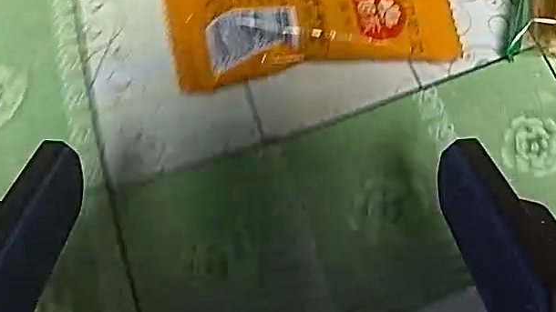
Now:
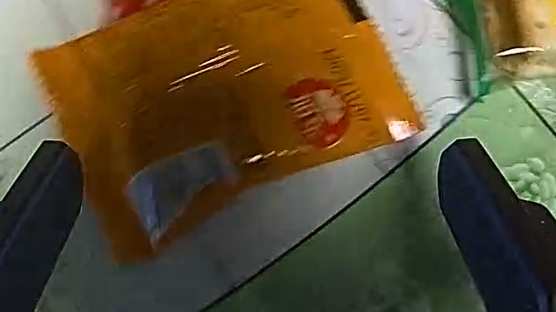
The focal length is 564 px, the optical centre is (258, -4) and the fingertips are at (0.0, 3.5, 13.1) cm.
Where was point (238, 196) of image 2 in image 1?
[296, 64]
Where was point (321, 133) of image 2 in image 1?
[376, 30]
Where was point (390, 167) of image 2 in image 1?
[424, 83]
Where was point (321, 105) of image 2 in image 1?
[382, 10]
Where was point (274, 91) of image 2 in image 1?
out of view
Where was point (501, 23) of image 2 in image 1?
[544, 1]
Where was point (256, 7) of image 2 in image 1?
out of view
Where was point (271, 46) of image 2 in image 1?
out of view
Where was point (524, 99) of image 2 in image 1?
[551, 70]
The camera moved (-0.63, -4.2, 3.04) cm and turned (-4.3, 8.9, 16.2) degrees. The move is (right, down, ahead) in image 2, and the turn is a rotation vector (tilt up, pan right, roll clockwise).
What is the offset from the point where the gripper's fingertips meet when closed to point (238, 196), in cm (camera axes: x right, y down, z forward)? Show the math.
Match in image 1: (296, 64)
Lens distortion: small
Corrected for the turn = (296, 64) rotated by (4.3, -8.9, -16.2) degrees = (221, 21)
Disparity in y = 21 - 196 = -175 px
Pixels from centre = 21 - (-4) = 25 px
Depth = (focal length * move down - pixels from centre * move ahead) / disparity = (564 * (-4.2) - 25 * 3.04) / (-175) = (-2368.8 - 76) / (-175) = -2444.8 / (-175) = 14.0 cm
Right of the camera ≈ -0.5 cm
Down from the camera ≈ 5.2 cm
Offset = (right, down, depth) - fingertips = (-0.5, 5.2, 14.0) - (0.0, 3.5, 13.1) = (-0.5, 1.7, 0.9) cm
Between the fingers? no
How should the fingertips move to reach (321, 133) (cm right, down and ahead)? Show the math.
Match in image 1: (376, 30)
Lens distortion: small
Corrected for the turn = (376, 30) rotated by (4.3, -8.9, -16.2) degrees = (287, -34)
Disparity in y = -34 - 133 = -167 px
Pixels from centre = -34 - (-4) = -30 px
Depth = (focal length * move down - pixels from centre * move ahead) / disparity = (564 * (-4.2) - (-30) * 3.04) / (-167) = (-2368.8 - (-91.2)) / (-167) = -2277.6 / (-167) = 13.6 cm
Right of the camera = (x - centre x) * depth / focal length = (321 - 258) * 13.6 / 564 = 1.5 cm
Down from the camera = (y - centre y) * depth / focal length = (133 - (-4)) * 13.6 / 564 = 3.3 cm
Offset = (right, down, depth) - fingertips = (1.5, 3.3, 13.6) - (0.0, 3.5, 13.1) = (1.5, -0.2, 0.5) cm
Between the fingers? maybe
